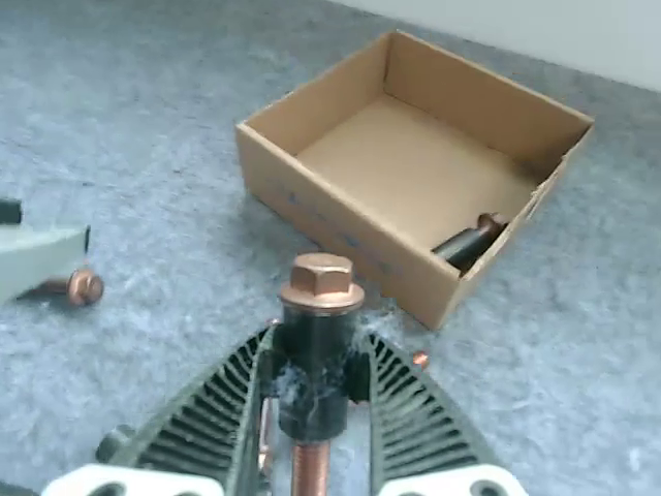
| the point at <453, 416> z-depth | 90 mm |
| depth reading for the point at <400, 28> | 442 mm |
| depth of the upright sleeved bolt at <322, 290> | 109 mm |
| depth at the point at <208, 157> | 333 mm |
| camera depth of the point at <343, 213> | 242 mm |
